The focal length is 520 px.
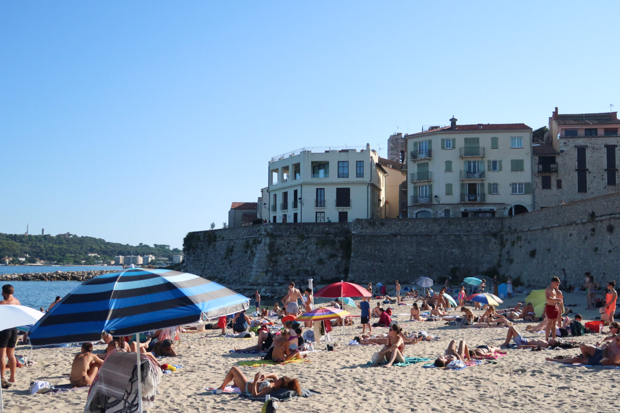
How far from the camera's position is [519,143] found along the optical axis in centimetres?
3975

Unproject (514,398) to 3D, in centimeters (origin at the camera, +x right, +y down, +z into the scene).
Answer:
(300, 282, 766)

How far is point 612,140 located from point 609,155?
46.9 inches

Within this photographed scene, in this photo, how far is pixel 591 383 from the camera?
823 centimetres

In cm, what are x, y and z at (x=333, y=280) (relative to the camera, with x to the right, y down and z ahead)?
(163, 515, 3619)

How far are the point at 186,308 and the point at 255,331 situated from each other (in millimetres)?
11092

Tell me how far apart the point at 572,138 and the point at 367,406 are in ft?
125

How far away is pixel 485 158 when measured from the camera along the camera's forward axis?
40.2 metres

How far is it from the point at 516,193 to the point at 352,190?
12.5 meters

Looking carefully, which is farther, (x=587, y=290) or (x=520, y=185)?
(x=520, y=185)

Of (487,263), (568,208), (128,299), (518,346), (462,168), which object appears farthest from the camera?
(462,168)

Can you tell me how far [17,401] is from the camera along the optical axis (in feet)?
26.6

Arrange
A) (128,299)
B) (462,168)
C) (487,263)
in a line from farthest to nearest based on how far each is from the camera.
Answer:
(462,168) → (487,263) → (128,299)

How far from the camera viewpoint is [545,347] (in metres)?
11.4

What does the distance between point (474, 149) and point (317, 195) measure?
12820 millimetres

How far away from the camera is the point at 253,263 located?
37625mm

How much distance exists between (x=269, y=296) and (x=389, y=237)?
362 inches

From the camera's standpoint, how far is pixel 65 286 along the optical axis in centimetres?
6275

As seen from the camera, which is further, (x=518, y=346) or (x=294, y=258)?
(x=294, y=258)

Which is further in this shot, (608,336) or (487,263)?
(487,263)

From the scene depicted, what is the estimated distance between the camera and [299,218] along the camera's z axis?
43062 mm

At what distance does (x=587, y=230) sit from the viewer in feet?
79.9

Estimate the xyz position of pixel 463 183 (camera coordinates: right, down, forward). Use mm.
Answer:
(11791, -1802, 40094)
